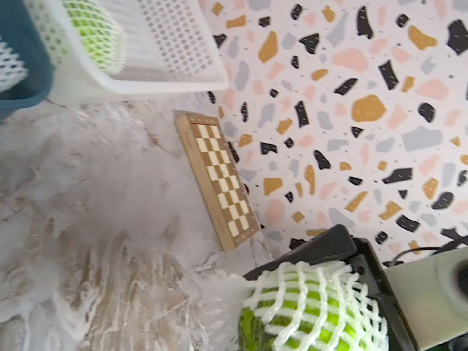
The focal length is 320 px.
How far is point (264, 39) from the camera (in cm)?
72.1
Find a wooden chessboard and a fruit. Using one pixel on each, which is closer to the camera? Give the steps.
Wooden chessboard: at (219, 184), depth ≈ 58.2 cm
Fruit: at (313, 336), depth ≈ 14.4 cm
Depths: 14.4 < 58.2
Answer: fruit
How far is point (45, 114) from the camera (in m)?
0.357
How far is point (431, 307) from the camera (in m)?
0.188
